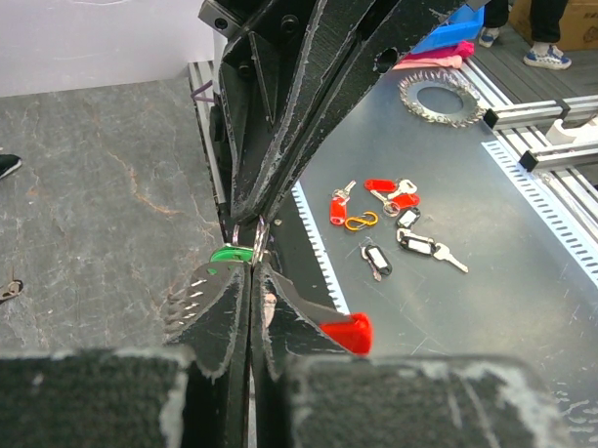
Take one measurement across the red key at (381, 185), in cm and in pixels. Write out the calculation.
Real size: about 4.9 cm
Edges: (363, 184), (395, 187)
Size in pixels = sqrt((395 - 363)^2 + (187 - 184)^2) = 32 px
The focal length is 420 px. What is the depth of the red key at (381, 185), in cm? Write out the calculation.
Distance = focal length * real size / size in pixels = 420 * 4.9 / 32 = 64.3 cm
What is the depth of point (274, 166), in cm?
15.5
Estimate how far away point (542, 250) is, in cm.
58.5
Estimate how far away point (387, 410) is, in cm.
3.1
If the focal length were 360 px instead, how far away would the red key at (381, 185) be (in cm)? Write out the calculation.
Distance = focal length * real size / size in pixels = 360 * 4.9 / 32 = 55.1 cm
